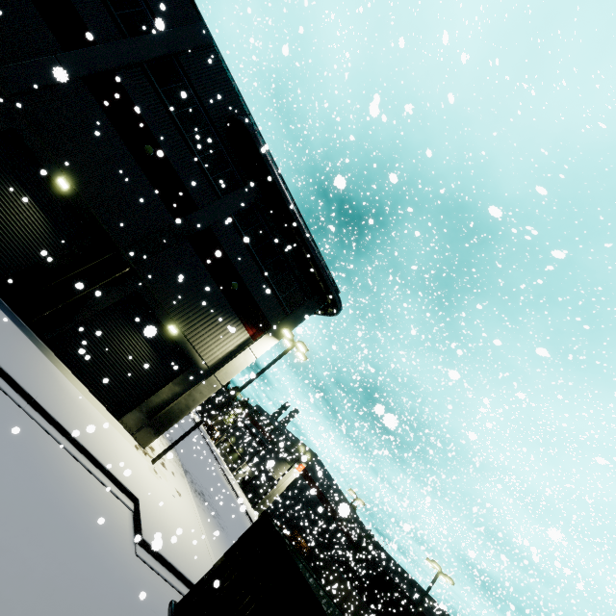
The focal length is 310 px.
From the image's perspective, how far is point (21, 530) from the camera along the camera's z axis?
19.8 feet

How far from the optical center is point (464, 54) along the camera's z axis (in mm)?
4887

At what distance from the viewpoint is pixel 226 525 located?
2220 centimetres

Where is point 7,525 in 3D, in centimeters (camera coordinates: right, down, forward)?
(-570, 411, 584)

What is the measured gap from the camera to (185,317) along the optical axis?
1680cm

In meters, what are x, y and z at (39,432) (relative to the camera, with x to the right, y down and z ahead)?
(-7.84, 3.65, 9.01)

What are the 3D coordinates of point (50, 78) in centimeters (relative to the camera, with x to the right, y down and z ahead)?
(-1103, -983, 1320)

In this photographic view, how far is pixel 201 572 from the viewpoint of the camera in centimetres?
1158

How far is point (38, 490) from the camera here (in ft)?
23.9

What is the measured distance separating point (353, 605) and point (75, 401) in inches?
1520

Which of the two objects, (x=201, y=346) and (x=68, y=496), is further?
(x=201, y=346)

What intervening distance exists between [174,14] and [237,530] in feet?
110

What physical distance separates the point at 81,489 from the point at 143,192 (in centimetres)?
1292

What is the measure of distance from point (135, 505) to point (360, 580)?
41.8 m

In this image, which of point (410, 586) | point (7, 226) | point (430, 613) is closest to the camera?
point (7, 226)

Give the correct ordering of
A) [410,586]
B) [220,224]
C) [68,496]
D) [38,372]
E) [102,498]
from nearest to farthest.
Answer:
[68,496] < [102,498] < [38,372] < [220,224] < [410,586]

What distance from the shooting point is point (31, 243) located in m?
13.6

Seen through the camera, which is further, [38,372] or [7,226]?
[7,226]

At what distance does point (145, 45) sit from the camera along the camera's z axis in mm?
14938

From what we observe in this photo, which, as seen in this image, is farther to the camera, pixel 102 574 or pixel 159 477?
pixel 159 477

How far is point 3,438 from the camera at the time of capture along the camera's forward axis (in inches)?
292

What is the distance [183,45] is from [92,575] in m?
21.4

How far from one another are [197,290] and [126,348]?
4608 mm
